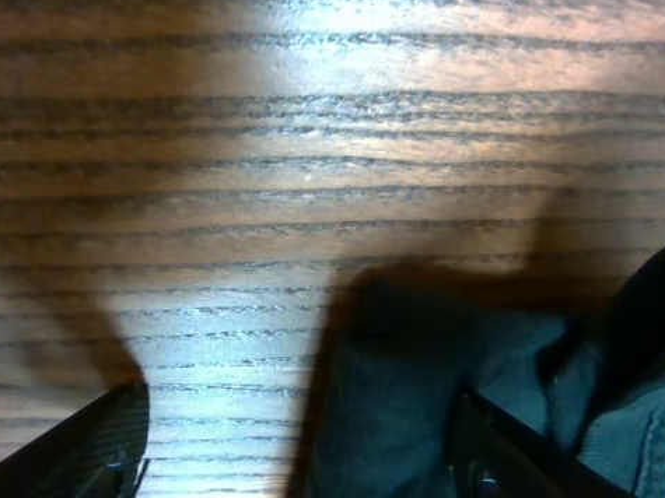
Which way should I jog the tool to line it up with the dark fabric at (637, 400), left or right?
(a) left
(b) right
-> b
